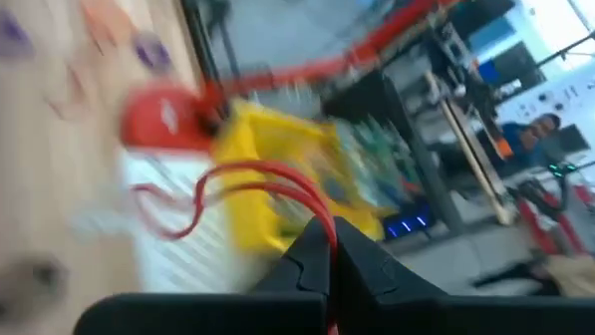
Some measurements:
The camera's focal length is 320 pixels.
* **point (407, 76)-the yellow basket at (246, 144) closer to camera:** The yellow basket at (246, 144).
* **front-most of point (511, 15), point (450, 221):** Point (450, 221).
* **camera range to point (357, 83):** 2.43 m.
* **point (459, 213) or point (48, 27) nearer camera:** Point (48, 27).
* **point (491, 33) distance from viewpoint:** 2.79 m.
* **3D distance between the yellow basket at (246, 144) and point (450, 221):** 2.24 m.
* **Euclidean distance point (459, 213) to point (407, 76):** 1.25 m.
